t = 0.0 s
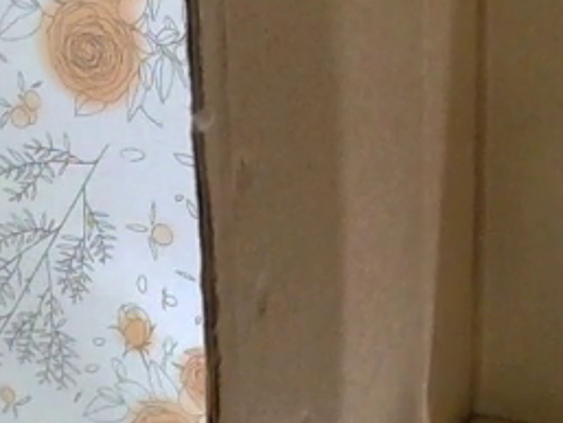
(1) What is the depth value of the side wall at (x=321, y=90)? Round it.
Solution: 14 cm
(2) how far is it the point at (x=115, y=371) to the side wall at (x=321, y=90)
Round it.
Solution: 26 cm
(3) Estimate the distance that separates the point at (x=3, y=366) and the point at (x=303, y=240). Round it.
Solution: 30 cm
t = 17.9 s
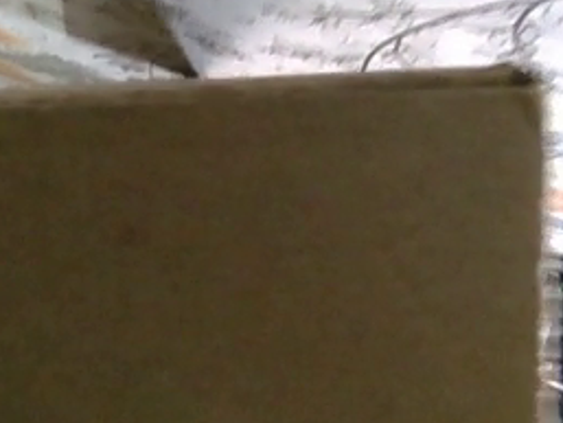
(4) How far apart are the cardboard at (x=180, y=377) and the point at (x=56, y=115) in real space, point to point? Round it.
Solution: 2 cm
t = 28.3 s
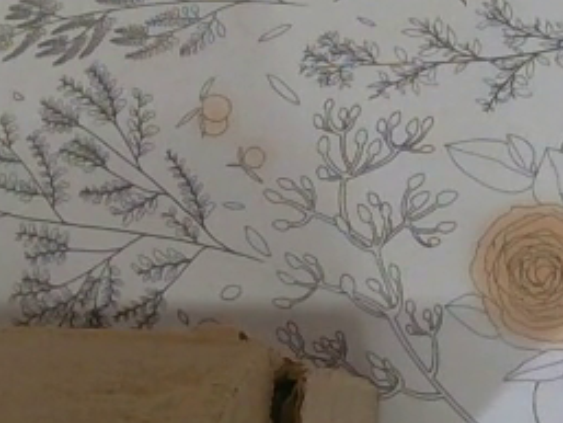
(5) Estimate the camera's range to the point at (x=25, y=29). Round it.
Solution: 28 cm
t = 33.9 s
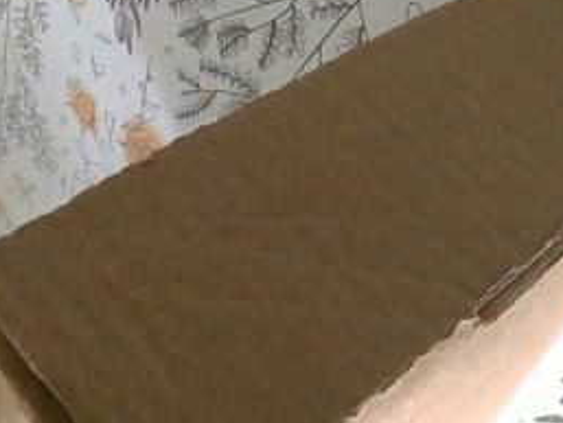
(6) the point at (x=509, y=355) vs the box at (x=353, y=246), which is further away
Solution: the point at (x=509, y=355)
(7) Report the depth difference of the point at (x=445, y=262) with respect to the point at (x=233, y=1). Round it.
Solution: -14 cm
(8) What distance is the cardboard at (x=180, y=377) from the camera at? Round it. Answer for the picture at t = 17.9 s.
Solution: 5 cm
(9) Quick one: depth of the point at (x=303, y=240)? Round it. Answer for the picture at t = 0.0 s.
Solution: 14 cm
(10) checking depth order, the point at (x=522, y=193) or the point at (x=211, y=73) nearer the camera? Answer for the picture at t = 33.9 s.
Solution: the point at (x=522, y=193)
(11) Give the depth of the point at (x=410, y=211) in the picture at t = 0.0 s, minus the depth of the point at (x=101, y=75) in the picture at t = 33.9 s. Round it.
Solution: -10 cm
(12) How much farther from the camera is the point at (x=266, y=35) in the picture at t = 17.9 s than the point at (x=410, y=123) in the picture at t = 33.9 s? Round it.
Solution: 4 cm
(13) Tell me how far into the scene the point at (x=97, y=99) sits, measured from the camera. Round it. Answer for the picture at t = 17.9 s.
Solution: 5 cm
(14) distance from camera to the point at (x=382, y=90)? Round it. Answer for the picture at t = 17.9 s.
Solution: 5 cm
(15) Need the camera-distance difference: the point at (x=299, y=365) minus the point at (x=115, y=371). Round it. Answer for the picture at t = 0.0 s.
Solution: -24 cm
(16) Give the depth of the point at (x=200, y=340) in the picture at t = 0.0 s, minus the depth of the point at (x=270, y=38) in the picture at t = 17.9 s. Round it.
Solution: 19 cm
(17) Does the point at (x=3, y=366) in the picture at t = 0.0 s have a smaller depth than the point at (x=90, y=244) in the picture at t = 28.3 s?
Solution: no
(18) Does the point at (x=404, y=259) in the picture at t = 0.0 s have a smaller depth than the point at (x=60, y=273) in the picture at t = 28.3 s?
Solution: yes
